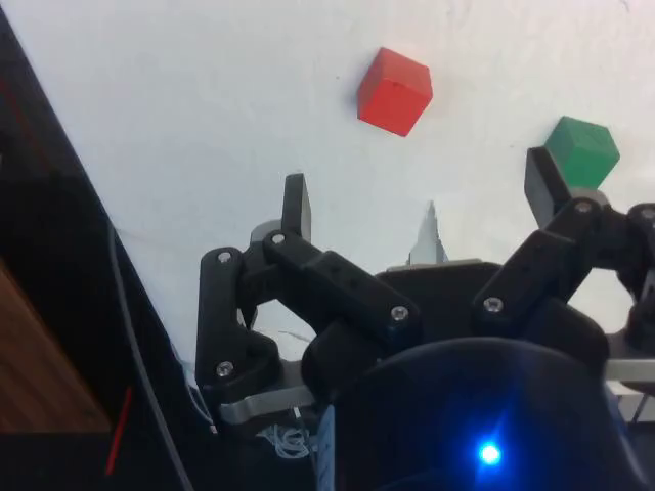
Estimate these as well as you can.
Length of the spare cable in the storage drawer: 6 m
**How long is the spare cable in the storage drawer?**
6 m

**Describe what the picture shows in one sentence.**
A black two-fingered gripper is seen from above a white surface, with a red block and a green block lying near its fingers and a dark area with a cable off to the left.

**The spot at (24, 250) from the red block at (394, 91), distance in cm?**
117.3 cm

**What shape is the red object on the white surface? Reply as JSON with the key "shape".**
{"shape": "cube"}

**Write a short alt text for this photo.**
A black robot gripper with a glowing blue light hangs over a white surface with two coloured blocks.

